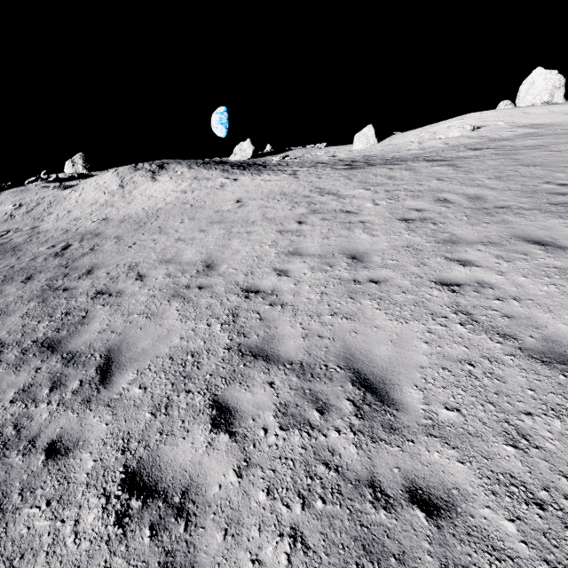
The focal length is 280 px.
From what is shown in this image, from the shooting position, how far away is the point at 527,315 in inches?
177

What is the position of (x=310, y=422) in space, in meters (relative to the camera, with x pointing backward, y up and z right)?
(-3.37, -1.65, 0.31)

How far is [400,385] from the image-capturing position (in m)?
3.68

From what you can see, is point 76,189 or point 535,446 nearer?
point 535,446

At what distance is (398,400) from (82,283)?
8745mm

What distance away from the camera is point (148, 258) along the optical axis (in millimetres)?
9508

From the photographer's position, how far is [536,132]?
1973 centimetres

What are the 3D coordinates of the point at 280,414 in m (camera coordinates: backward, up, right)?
(-3.51, -1.62, -0.05)

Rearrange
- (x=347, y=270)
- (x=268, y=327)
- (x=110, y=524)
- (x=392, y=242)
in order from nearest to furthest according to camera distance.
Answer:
1. (x=110, y=524)
2. (x=268, y=327)
3. (x=347, y=270)
4. (x=392, y=242)

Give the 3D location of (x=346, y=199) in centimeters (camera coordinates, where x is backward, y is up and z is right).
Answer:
(-1276, 381, 281)

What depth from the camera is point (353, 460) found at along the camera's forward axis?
293 centimetres

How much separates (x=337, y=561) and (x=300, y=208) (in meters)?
11.8

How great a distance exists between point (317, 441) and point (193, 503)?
1.36m

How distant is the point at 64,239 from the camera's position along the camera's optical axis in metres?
13.7

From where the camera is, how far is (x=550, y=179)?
10.3 m

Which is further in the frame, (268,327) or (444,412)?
(268,327)

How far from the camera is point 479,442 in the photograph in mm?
2924

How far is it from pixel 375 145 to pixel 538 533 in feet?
120

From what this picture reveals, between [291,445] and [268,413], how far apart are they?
52 cm

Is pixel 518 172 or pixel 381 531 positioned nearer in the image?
pixel 381 531

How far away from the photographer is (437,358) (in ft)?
13.1

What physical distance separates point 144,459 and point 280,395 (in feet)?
5.61

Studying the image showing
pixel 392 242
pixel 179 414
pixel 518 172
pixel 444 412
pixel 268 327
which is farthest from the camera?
pixel 518 172
